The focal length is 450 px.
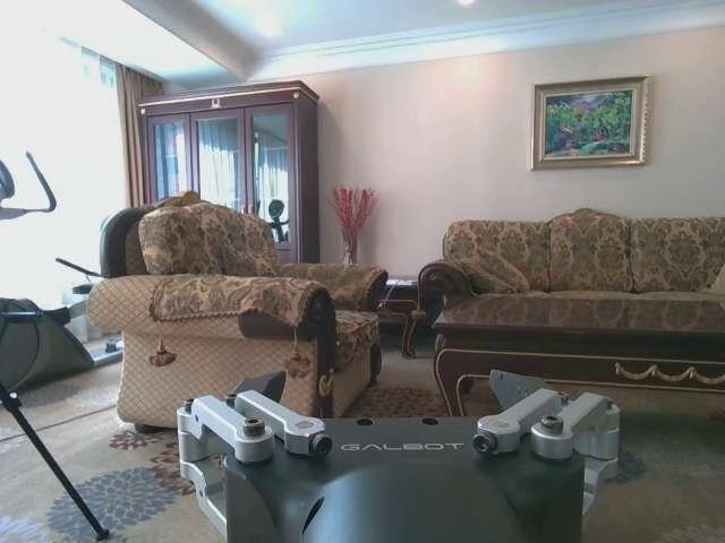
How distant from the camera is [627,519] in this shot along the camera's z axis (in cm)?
125.2

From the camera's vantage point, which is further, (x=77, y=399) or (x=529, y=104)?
(x=529, y=104)

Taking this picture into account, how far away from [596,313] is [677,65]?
2.49 metres

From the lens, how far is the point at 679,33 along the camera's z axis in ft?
10.13

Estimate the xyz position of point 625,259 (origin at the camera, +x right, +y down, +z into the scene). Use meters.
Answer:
(1.776, -0.131, 3.012)

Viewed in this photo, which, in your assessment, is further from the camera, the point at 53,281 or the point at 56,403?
the point at 53,281

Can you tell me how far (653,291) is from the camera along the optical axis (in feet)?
9.56

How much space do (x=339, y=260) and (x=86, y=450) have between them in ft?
8.07

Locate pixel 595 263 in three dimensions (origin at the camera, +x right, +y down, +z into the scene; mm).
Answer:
(1587, -109, 3052)

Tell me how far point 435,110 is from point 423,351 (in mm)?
1909

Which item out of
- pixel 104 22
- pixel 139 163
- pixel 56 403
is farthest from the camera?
pixel 139 163

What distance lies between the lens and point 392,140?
12.007ft

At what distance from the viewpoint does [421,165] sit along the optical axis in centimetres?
361.5

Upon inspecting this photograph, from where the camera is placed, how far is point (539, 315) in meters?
1.74

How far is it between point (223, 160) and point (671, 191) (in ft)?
11.19

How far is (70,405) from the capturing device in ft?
7.02

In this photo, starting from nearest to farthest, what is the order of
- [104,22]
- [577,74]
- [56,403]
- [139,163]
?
1. [56,403]
2. [104,22]
3. [577,74]
4. [139,163]

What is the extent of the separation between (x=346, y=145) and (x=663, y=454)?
3040 mm

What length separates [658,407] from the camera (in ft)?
6.77

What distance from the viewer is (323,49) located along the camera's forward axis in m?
3.73

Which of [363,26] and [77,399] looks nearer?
[77,399]

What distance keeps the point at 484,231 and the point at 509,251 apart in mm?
233

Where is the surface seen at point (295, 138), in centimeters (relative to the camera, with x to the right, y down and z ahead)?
(-53.6, -109.0, 345.4)
